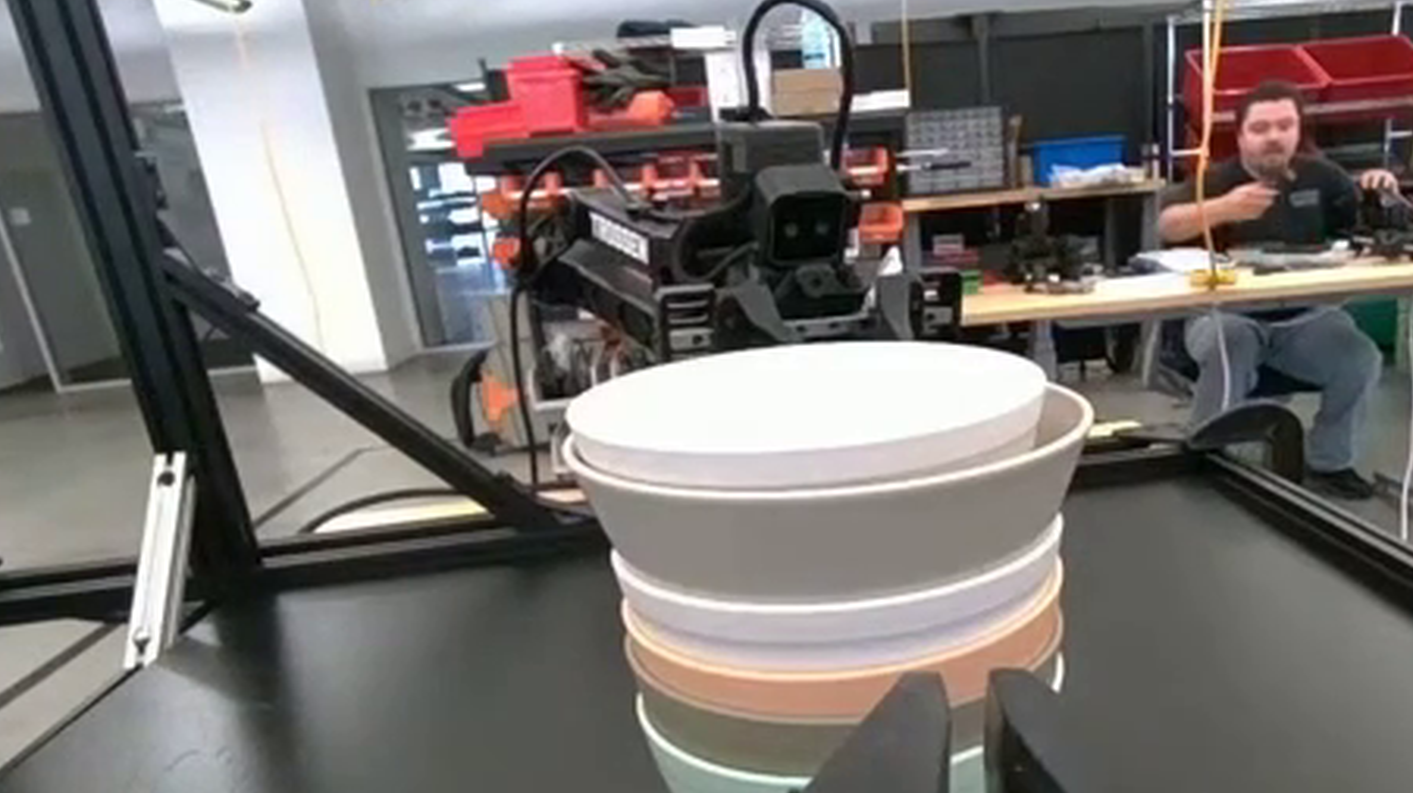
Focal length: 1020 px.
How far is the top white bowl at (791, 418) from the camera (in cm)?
29.1
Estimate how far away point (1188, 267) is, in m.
2.61
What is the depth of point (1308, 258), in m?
2.54
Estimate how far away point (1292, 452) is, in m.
0.80
